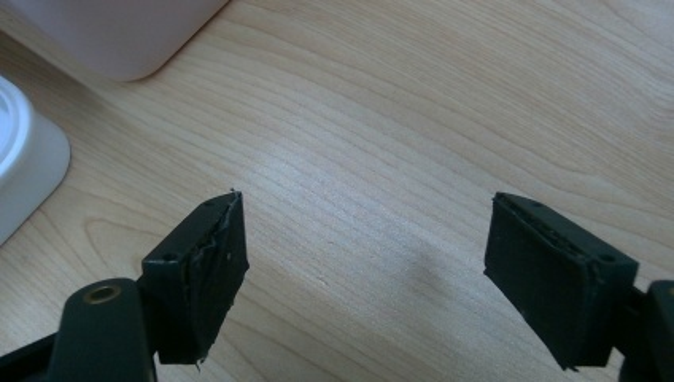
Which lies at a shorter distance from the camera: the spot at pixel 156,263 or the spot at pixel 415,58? spot at pixel 156,263
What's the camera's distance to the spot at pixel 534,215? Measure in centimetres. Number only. 8
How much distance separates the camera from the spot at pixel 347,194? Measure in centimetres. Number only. 14
